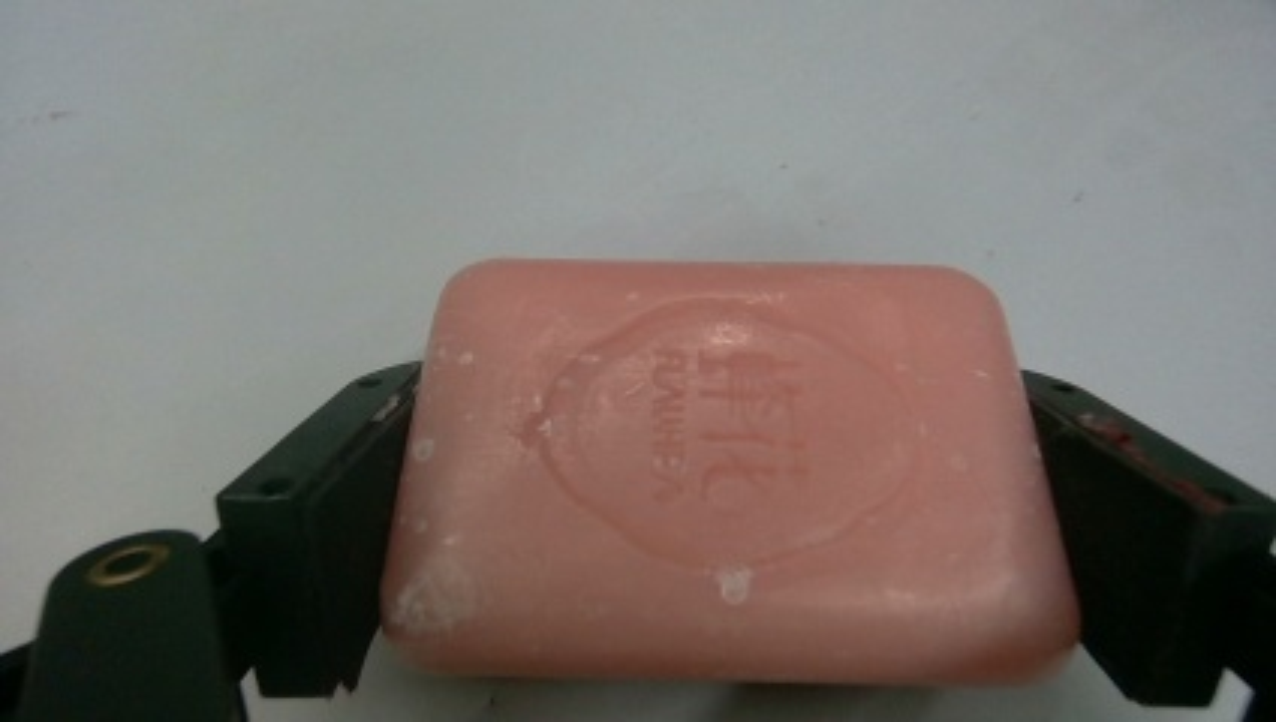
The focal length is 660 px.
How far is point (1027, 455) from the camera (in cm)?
7.3
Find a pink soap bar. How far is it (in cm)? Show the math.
Position in the image: (723, 491)
Opposite edges: (403, 467), (1041, 476)
Size in the image = √((1041 - 403)² + (476 - 467)²) = 638 px
Actual size ≈ 7.2 cm
Depth = focal length · actual size / size in the image = 660 · 7.2 / 638 = 7.4 cm
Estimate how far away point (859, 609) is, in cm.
6.5
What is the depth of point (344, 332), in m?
0.11
